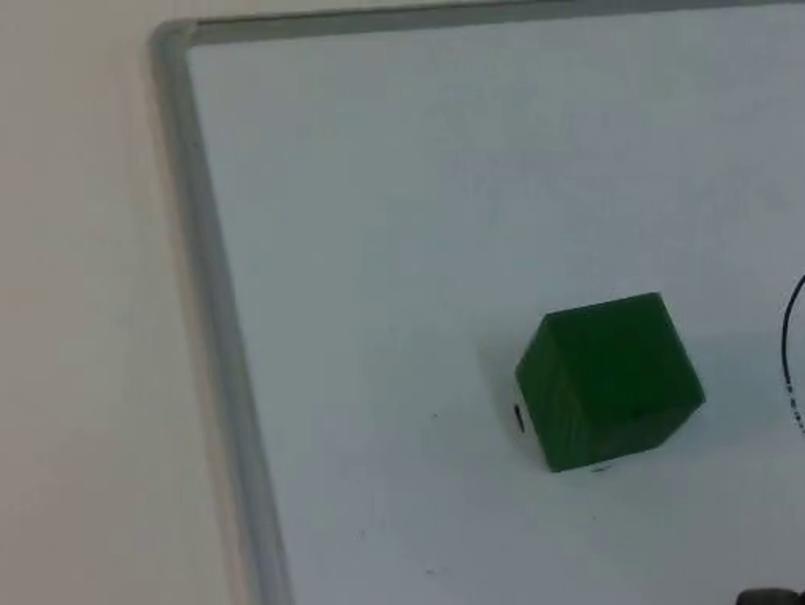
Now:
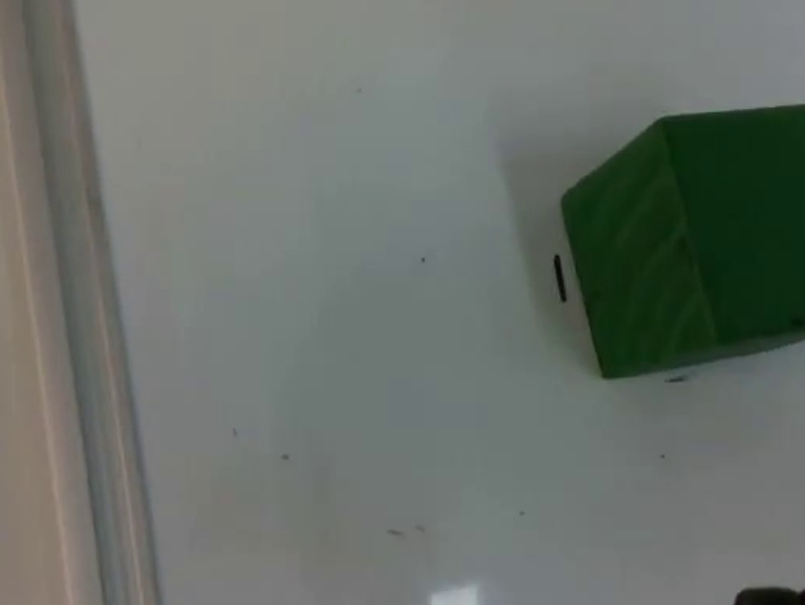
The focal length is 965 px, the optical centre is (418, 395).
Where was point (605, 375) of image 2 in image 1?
[552, 470]
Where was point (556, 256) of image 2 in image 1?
[516, 406]
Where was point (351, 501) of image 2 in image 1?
[400, 556]
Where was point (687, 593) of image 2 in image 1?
[626, 603]
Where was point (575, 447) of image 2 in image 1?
[540, 517]
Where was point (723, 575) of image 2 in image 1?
[650, 591]
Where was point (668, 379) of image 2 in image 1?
[597, 472]
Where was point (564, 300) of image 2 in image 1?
[523, 432]
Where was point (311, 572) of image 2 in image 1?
[380, 598]
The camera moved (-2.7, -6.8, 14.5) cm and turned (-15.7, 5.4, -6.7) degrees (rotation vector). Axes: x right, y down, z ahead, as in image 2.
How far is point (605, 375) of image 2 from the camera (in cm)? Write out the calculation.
In image 1: (552, 470)
Lens distortion: small
Corrected for the turn = (552, 470) rotated by (15.7, -5.4, 6.7) degrees = (467, 214)
Disparity in y = 214 − 375 = -161 px
Pixels from centre = 214 − 395 = -181 px
Depth = (focal length × move down − pixels from centre × move ahead) ÷ disparity = (965 × (-6.8) − (-181) × 14.5) ÷ (-161) = (-6562 − (-2624.5)) ÷ (-161) = -3937.5 ÷ (-161) = 24.5 cm
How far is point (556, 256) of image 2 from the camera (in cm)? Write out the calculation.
In image 1: (516, 406)
Lens distortion: small
Corrected for the turn = (516, 406) rotated by (15.7, -5.4, 6.7) degrees = (440, 143)
Disparity in x = 440 − 556 = -116 px
Pixels from centre = 440 − 418 = 22 px
Depth = (focal length × move right − pixels from centre × move ahead) ÷ disparity = (965 × (-2.7) − 22 × 14.5) ÷ (-116) = (-2605.5 − 319) ÷ (-116) = -2924.5 ÷ (-116) = 25.2 cm
